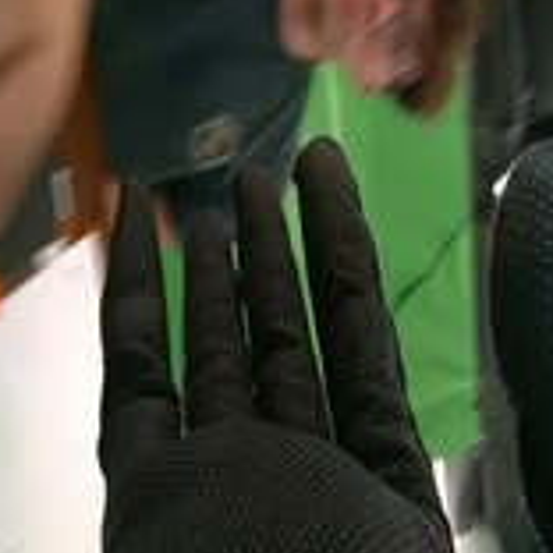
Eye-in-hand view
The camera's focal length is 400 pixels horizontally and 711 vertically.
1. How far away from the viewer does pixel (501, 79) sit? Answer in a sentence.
Seen from the camera, pixel (501, 79) lies at a depth of 2.38 metres.
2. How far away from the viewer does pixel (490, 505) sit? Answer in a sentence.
Seen from the camera, pixel (490, 505) lies at a depth of 3.01 metres.
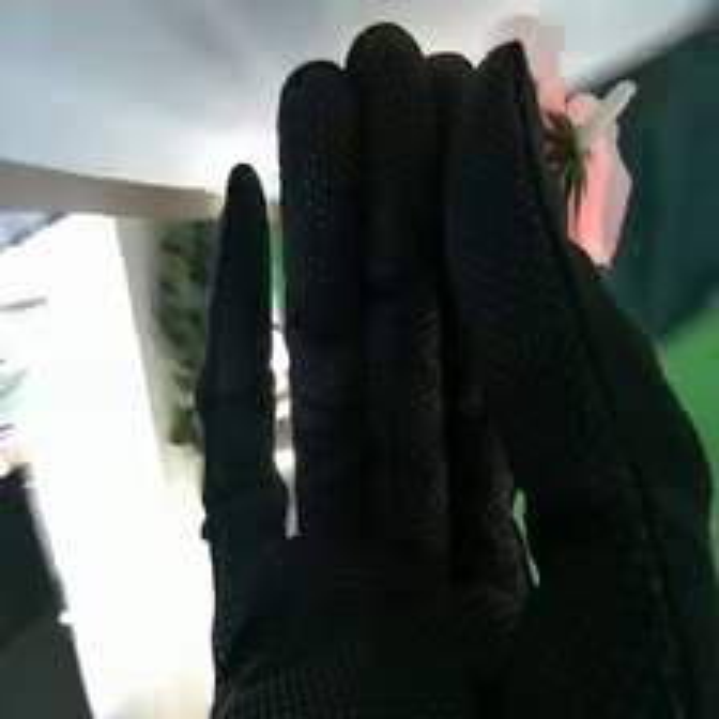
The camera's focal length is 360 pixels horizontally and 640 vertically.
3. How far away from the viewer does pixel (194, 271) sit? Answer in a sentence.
Seen from the camera, pixel (194, 271) lies at a depth of 2.43 metres.
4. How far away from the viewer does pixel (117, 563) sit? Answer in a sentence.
Seen from the camera, pixel (117, 563) lies at a depth of 2.47 metres.
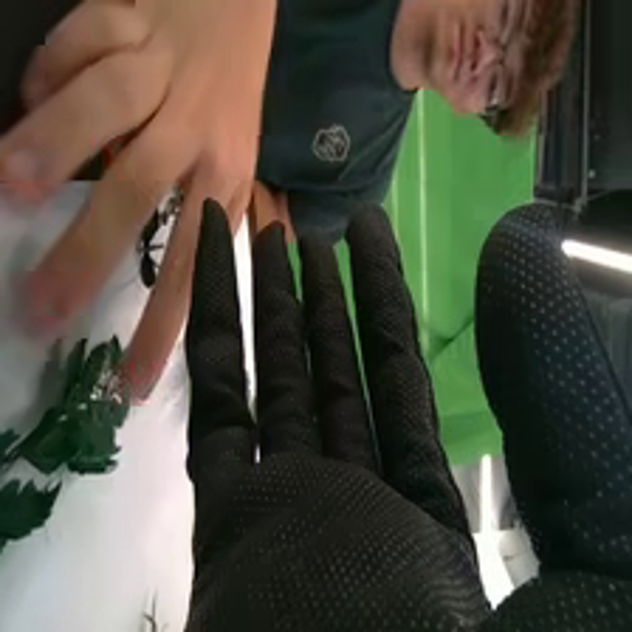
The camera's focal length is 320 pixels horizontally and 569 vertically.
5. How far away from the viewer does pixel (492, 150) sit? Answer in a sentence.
Seen from the camera, pixel (492, 150) lies at a depth of 1.34 metres.
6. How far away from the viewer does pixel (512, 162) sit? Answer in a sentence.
Seen from the camera, pixel (512, 162) lies at a depth of 1.33 metres.
